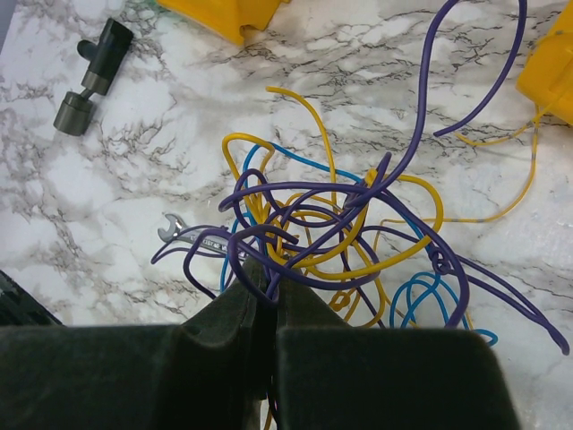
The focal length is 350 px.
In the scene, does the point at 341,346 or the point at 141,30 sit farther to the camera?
the point at 141,30

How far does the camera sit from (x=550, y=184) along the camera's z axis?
18.6cm

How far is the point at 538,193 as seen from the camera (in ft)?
0.62

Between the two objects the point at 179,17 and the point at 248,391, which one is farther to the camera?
the point at 179,17

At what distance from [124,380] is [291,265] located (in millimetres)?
95

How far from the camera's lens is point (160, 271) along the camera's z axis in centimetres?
30.8

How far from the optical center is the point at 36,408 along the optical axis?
29mm

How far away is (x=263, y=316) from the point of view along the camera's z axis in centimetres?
8.7

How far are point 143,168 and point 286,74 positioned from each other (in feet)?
0.54

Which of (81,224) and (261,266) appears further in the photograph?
(81,224)

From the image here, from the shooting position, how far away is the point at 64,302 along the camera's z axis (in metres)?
0.37

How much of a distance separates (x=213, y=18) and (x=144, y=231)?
0.627 feet

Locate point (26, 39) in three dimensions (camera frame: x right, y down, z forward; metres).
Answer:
(-0.369, -0.249, 0.489)

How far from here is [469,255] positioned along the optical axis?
199 millimetres

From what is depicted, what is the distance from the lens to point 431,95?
222mm

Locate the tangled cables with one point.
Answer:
[304,219]

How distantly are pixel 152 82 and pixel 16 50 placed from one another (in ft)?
1.02

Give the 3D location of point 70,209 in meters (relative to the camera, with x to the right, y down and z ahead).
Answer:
(-0.241, -0.009, 0.384)
